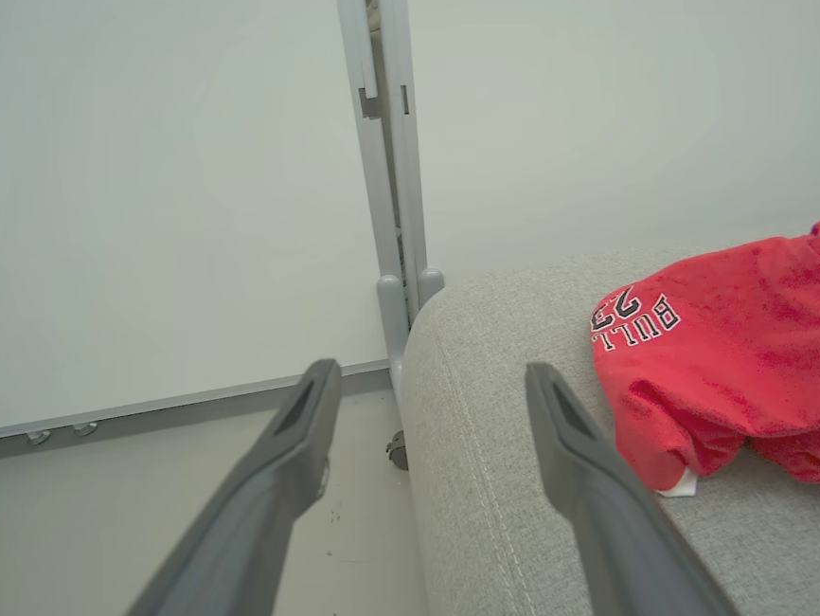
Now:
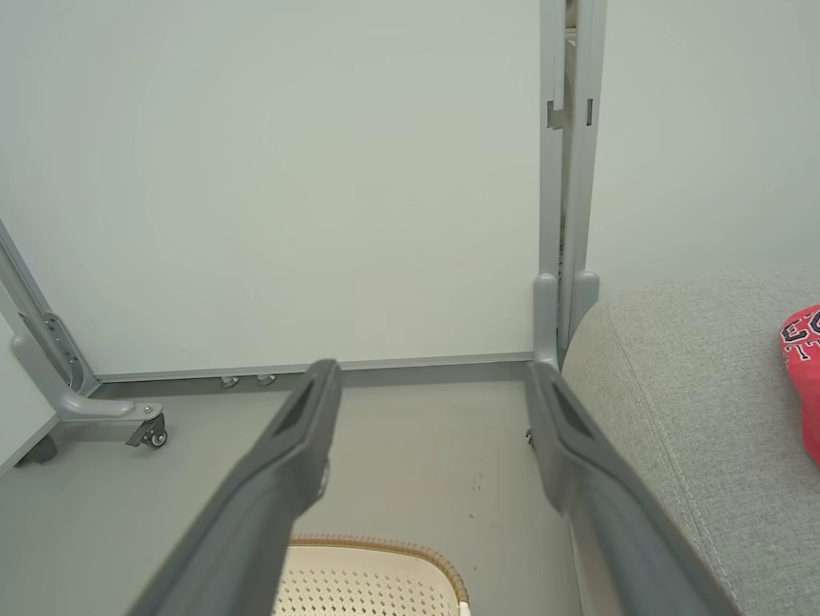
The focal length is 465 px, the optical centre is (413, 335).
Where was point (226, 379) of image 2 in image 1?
[34, 435]
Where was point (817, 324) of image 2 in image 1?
[622, 308]
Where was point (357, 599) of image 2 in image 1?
out of view
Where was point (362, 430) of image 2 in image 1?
[203, 473]
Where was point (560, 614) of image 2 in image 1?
out of view
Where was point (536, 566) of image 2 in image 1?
[400, 598]
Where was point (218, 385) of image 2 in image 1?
[22, 444]
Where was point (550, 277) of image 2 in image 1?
[393, 278]
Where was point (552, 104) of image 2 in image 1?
[364, 92]
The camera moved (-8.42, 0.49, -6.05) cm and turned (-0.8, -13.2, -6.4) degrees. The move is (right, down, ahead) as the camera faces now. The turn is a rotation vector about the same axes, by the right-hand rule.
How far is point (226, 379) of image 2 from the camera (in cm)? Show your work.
In image 1: (34, 435)
Lens distortion: too large to triangulate
Depth by eye ~ 102.7 cm
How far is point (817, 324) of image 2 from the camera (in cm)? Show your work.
In image 1: (622, 308)
Lens distortion: too large to triangulate
Depth by eye ~ 31.4 cm
